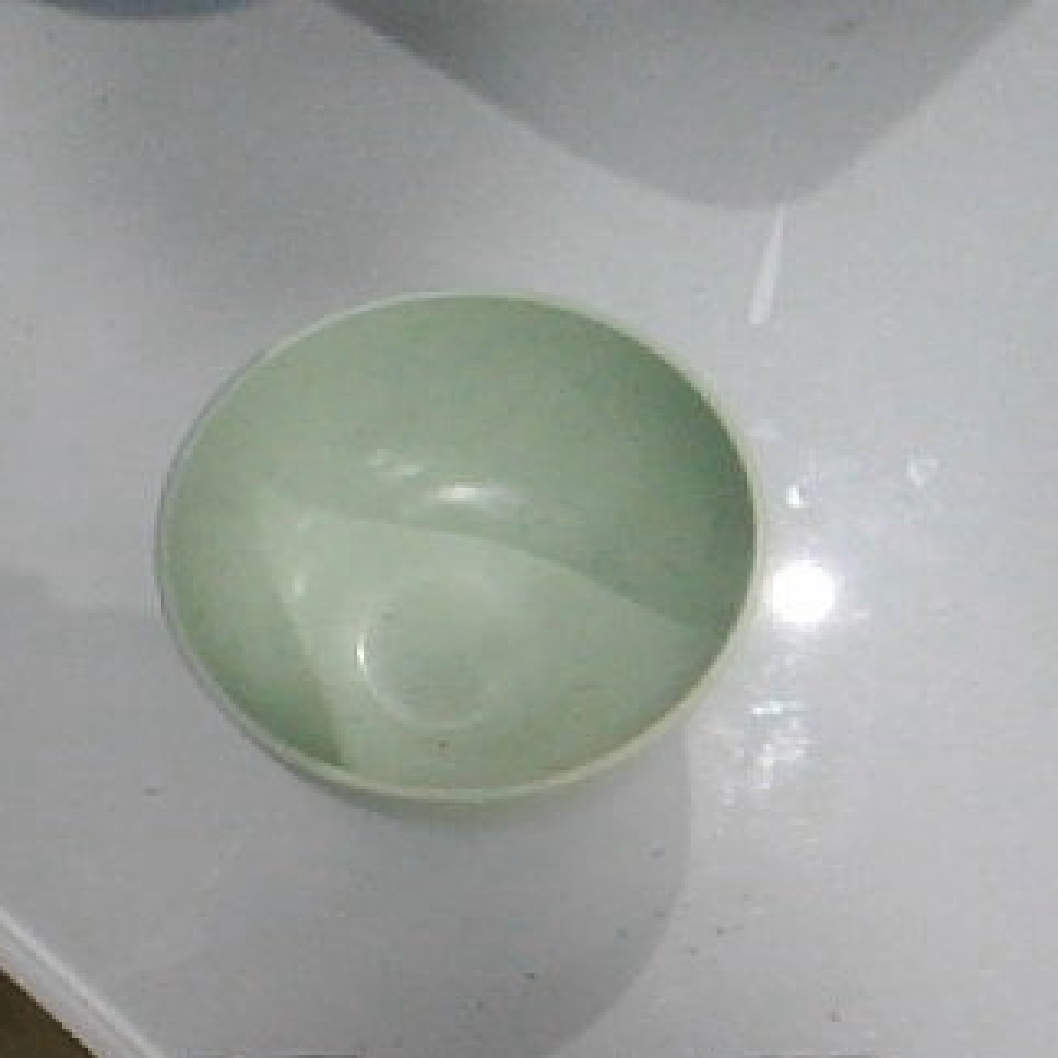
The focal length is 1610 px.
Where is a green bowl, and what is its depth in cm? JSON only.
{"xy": [460, 515], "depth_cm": 41.9}
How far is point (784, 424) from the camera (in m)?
0.441
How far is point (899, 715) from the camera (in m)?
0.402
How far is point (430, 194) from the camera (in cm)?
47.9
